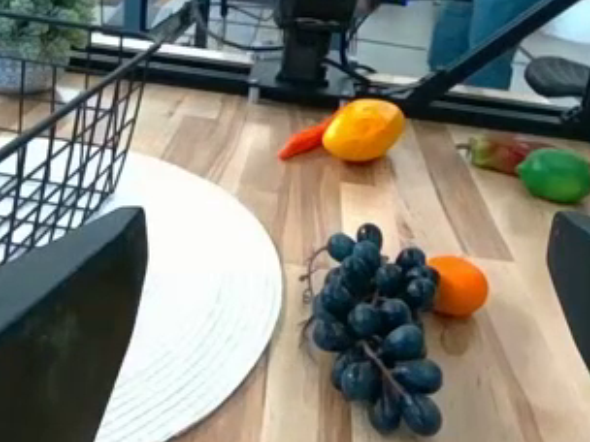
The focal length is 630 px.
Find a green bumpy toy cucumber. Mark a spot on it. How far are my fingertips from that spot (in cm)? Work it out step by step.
Where the fingertips would meet: pixel (363, 241), depth ≈ 11.0 cm
Green bumpy toy cucumber: pixel (557, 173), depth ≈ 58.5 cm
Forward = object depth − fingertip depth = 58.5 − 11.0 = 47.5 cm
Right of the fingertips ≈ 22.6 cm
Down from the fingertips ≈ 2.0 cm
Straight-line distance = √(forward² + right² + down²) = √(47.5² + 22.6² + 2.0²) = 52.6 cm
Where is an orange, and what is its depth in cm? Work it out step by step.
Pixel: (462, 280)
Edge pixels: (455, 256), (465, 317)
Size in pixels = √((465 − 455)² + (317 − 256)²) = 62 px
Physical size ≈ 3.9 cm
Depth = focal length × physical size / size in pixels = 630 × 3.9 / 62 = 39.6 cm
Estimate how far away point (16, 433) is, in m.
0.066
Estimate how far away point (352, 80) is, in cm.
77.5
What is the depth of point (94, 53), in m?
0.797
